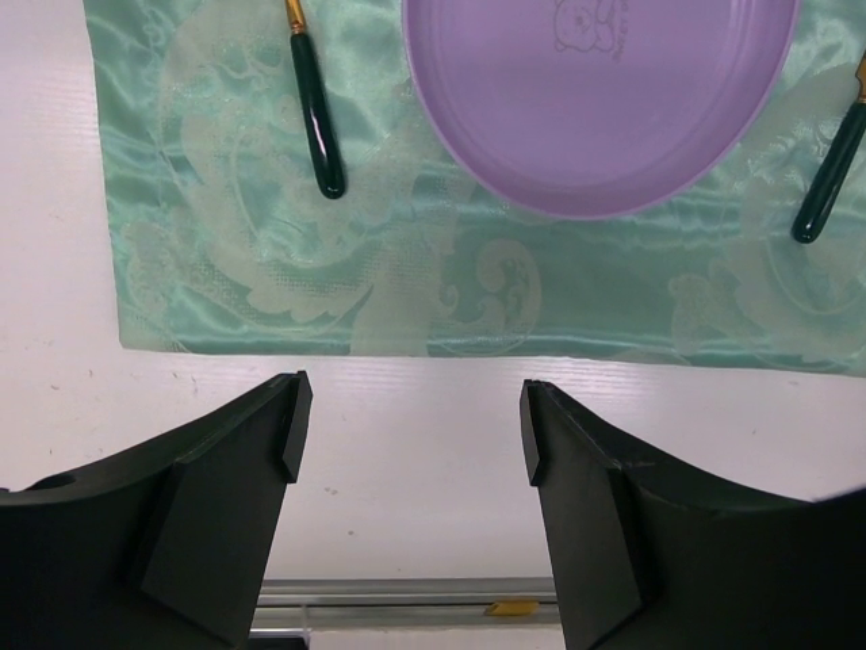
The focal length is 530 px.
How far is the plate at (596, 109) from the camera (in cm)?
28.2
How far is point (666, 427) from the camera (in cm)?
37.8
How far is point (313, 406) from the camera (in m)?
0.354
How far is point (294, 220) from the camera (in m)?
0.302
